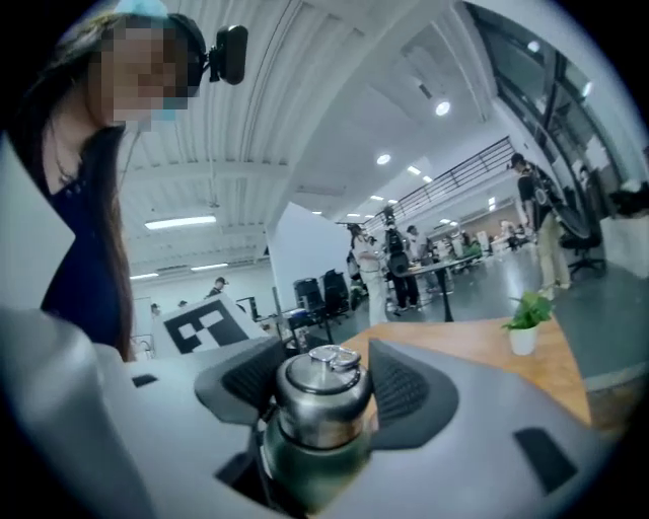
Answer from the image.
Q1. Is pixel (305, 283) nearer the camera than pixel (226, 323) is?
1: No
2: Yes
A1. 1

Q2. What's the front-to-back distance from pixel (200, 318) to pixel (294, 288), relative to the camera?
1: 2.0 m
2: 3.0 m
3: 6.7 m
4: 4.5 m
A2. 2

Q3. Need depth of pixel (323, 128) from the camera.
1: 1.3 m
2: 0.6 m
3: 1.9 m
4: 0.9 m
A3. 1

Q4. Based on this photo, what's the distance between pixel (200, 318) and pixel (289, 278)?
1: 11.3 m
2: 3.2 m
3: 6.0 m
A4. 2

Q5. For the log: distance between pixel (289, 251) and pixel (305, 283)?
1: 1.5 m
2: 0.8 m
3: 5.5 m
4: 2.9 m
A5. 2

Q6. What distance separates pixel (289, 278) from the camera?
1: 5.5 m
2: 1.9 m
3: 9.4 m
4: 3.2 m
A6. 4

Q7. Length of the straight line joining pixel (294, 288) and pixel (323, 128)?
1: 2.7 m
2: 5.6 m
A7. 1

